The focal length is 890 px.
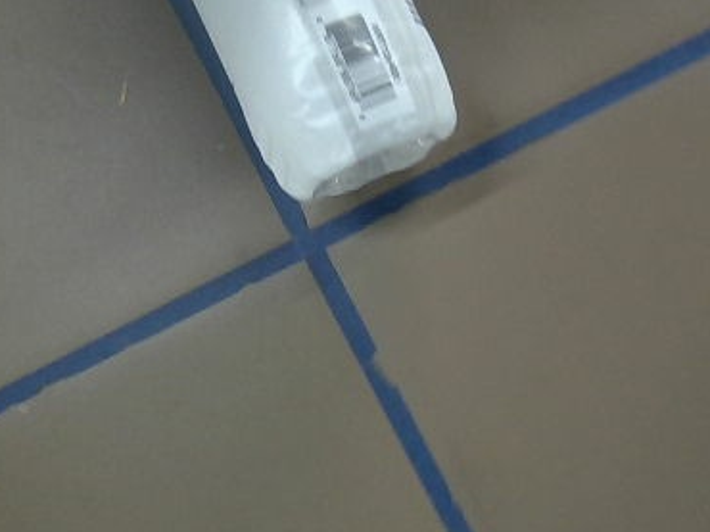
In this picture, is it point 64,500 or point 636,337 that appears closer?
point 636,337

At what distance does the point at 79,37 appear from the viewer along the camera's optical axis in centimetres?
39.4

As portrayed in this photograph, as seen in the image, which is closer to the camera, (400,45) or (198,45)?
(400,45)

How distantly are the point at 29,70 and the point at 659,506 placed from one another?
0.322m

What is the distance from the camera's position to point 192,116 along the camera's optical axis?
1.269ft

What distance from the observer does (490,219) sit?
368 millimetres

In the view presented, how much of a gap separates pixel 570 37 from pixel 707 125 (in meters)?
0.066

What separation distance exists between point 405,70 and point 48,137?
0.560 feet

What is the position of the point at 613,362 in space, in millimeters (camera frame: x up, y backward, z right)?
(-39, -360, 107)

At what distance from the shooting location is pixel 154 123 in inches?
15.32

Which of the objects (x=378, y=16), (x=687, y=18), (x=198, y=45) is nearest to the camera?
(x=378, y=16)

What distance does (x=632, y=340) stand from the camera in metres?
0.359

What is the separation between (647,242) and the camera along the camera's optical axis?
1.177ft

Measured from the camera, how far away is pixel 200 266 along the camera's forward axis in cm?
38.5

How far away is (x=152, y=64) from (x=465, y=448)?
0.207 m

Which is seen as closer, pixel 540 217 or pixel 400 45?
pixel 400 45

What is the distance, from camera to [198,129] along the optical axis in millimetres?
386

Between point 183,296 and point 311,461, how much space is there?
8.9cm

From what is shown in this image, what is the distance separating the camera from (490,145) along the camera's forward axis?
1.210ft

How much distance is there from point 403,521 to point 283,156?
16.1cm

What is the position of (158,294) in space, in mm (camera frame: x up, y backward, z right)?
(-13, -388, -83)

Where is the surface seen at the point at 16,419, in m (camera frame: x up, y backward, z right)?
(-0.067, -0.396, -0.146)

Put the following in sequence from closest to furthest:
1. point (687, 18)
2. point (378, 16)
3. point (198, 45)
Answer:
point (378, 16), point (687, 18), point (198, 45)
